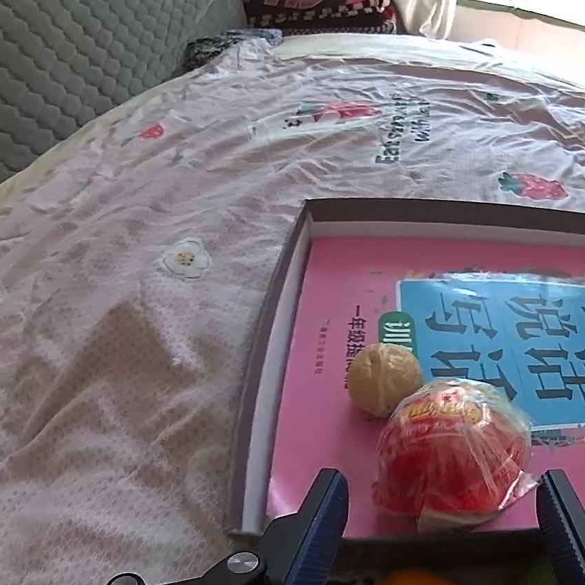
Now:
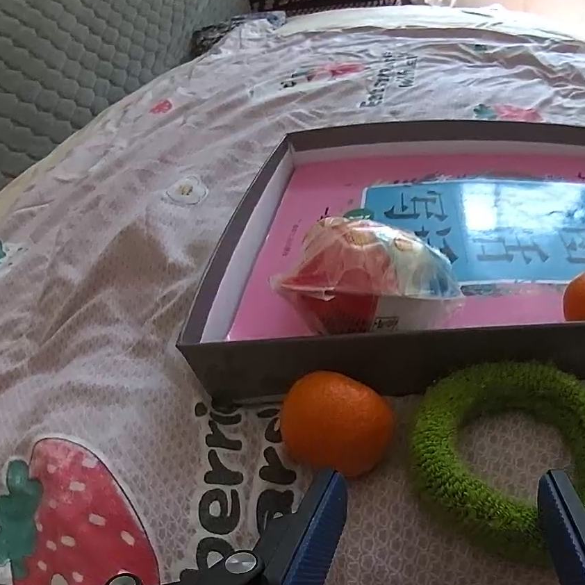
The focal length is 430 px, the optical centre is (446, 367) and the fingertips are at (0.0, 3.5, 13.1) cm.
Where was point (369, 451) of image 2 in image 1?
out of view
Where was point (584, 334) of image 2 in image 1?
out of view
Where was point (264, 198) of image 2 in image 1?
[286, 290]
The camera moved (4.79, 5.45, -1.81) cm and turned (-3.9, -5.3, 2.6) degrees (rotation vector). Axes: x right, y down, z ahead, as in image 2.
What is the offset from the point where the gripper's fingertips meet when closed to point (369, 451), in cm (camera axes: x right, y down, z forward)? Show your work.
Match in image 1: out of view, so can't triangulate
Depth by eye ~ 13.7 cm
Right of the camera = (x - centre x) * depth / focal length = (369 - 446) * 13.7 / 430 = -2.5 cm
Down from the camera = (y - centre y) * depth / focal length = (451 - 367) * 13.7 / 430 = 2.7 cm
Offset = (right, down, depth) - fingertips = (-2.5, 2.7, 13.7) - (0.0, 3.5, 13.1) = (-2.5, -0.8, 0.6) cm
Between the fingers? maybe
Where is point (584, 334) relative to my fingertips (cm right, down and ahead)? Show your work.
Match in image 1: out of view, so can't triangulate
Depth by eye ~ 15.5 cm
Right of the camera ~ 5.2 cm
Down from the camera ~ -1.2 cm
Offset = (right, down, depth) - fingertips = (5.2, -1.2, 15.5) - (0.0, 3.5, 13.1) = (5.2, -4.7, 2.4) cm
Between the fingers? no
